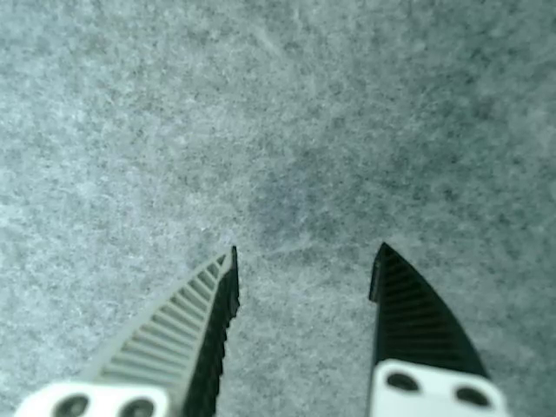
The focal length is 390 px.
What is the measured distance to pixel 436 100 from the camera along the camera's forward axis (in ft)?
0.42

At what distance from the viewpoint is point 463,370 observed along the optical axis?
0.08 metres

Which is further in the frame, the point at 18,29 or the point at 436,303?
the point at 18,29

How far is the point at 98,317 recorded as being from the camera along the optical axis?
6.05 inches

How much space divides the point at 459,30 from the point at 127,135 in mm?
112

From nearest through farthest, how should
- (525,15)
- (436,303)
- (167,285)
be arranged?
1. (436,303)
2. (525,15)
3. (167,285)

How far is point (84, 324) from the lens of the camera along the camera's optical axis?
0.15 meters

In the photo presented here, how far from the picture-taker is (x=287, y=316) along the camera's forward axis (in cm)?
15.1

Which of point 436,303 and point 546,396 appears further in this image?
point 546,396

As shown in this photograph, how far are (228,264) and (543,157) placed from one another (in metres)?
0.11

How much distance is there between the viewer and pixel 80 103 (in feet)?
0.43

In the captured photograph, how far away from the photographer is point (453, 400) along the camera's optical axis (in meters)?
0.07

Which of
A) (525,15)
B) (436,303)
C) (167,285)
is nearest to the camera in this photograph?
(436,303)

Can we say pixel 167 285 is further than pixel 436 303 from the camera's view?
Yes

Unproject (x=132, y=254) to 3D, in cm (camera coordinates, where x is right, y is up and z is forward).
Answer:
(-5.3, -1.7, 14.5)

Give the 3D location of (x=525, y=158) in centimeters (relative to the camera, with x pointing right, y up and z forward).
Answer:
(8.5, 1.7, 13.5)

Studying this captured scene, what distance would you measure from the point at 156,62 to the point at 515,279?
14.9cm

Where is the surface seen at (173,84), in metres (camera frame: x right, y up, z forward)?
(-0.034, 0.041, 0.128)

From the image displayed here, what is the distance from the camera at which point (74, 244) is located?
0.14 metres

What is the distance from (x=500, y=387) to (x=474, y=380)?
0.11 meters

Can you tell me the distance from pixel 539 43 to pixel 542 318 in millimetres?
101

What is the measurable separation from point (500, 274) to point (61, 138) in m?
0.16

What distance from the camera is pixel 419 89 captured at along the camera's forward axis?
5.03 inches
